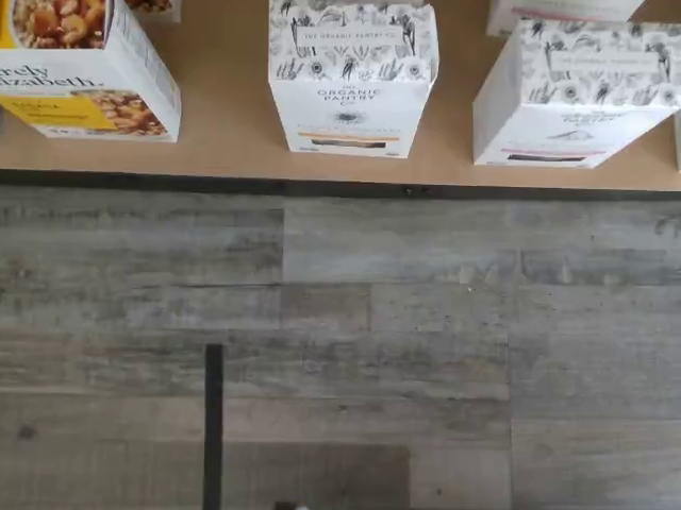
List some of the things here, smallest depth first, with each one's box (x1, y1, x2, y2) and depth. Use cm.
1. white yellow food box: [269, 0, 439, 158]; 46.6 cm
2. white patterned box: [474, 20, 681, 168]; 46.8 cm
3. white yellow food box: [0, 0, 181, 141]; 47.4 cm

